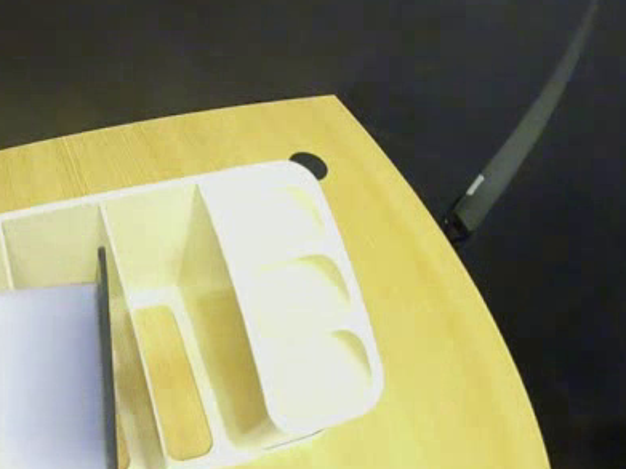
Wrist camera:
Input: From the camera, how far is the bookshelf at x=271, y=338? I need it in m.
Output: ~0.391 m.
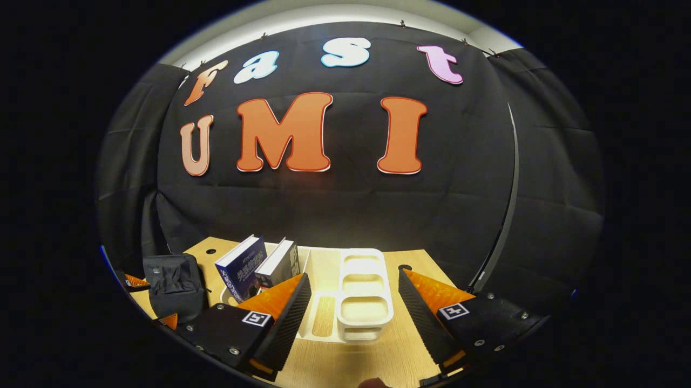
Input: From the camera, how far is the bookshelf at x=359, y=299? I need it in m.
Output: ~0.279 m.
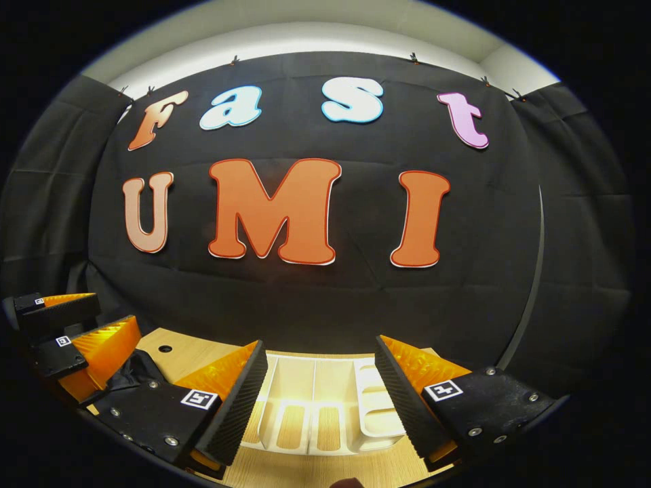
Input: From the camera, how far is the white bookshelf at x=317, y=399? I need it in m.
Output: ~0.408 m.
